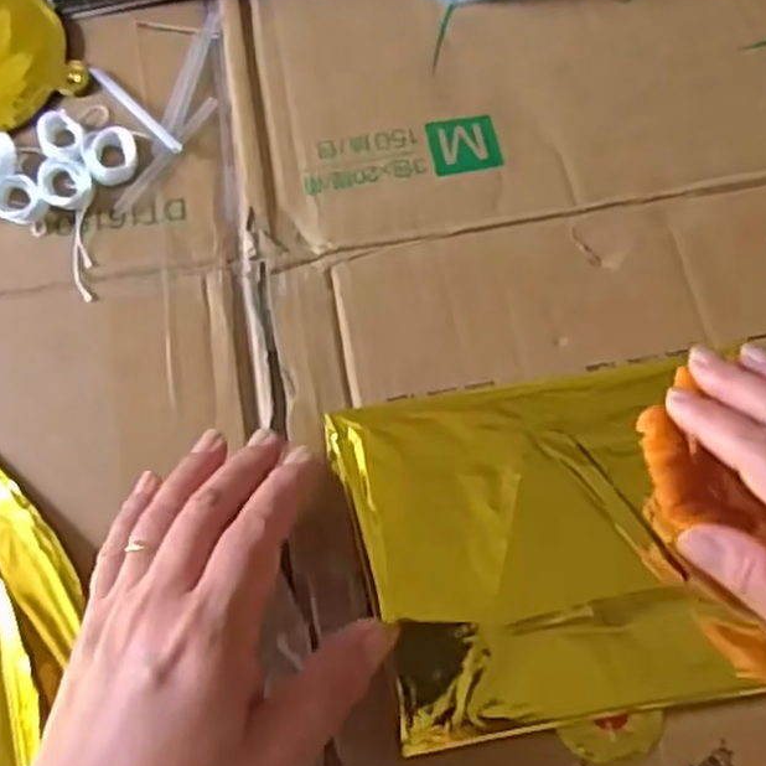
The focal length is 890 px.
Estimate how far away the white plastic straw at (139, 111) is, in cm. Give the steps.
Endpoints: (88, 67), (180, 153)
True span ≈ 6.4 cm
Span in the image = √((180 − 88)² + (153 − 67)²) = 126 px
Distance = focal length × true span / span in the image = 890 × 6.4 / 126 = 45.2 cm
